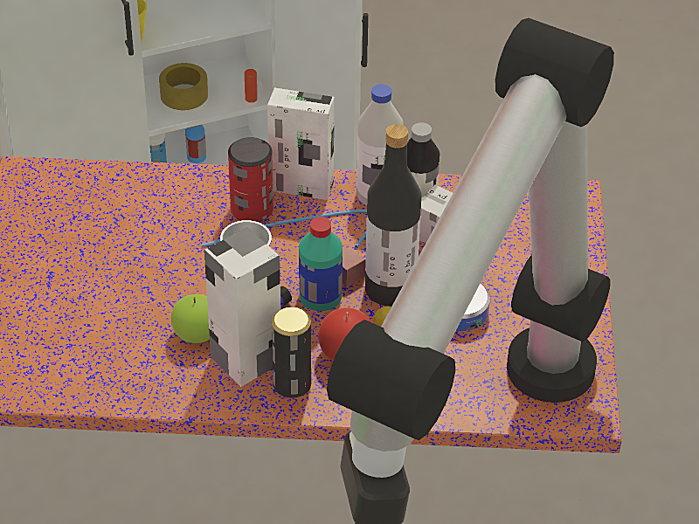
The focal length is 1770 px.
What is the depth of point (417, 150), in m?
2.634
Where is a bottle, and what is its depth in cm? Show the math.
Position in the image: (391, 222)
Edges: (367, 213), (419, 216)
Size in the image = √((419 - 367)² + (216 - 213)²) = 52 px
Actual size ≈ 7.3 cm
Distance from the camera = focal length × actual size / size in the image = 1770 × 7.3 / 52 = 248.5 cm
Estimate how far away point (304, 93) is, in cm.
265.3
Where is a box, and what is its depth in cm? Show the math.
Position in the image: (301, 142)
Edges: (269, 143), (333, 144)
Size in the image = √((333 - 269)² + (144 - 143)²) = 64 px
Actual size ≈ 9.9 cm
Distance from the camera = focal length × actual size / size in the image = 1770 × 9.9 / 64 = 273.8 cm
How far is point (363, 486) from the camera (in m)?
1.897
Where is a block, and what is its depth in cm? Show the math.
Position in the image: (352, 266)
Edges: (353, 250), (353, 282)
Size in the image = 282 - 250 = 32 px
Actual size ≈ 4.8 cm
Distance from the camera = focal length × actual size / size in the image = 1770 × 4.8 / 32 = 265.5 cm
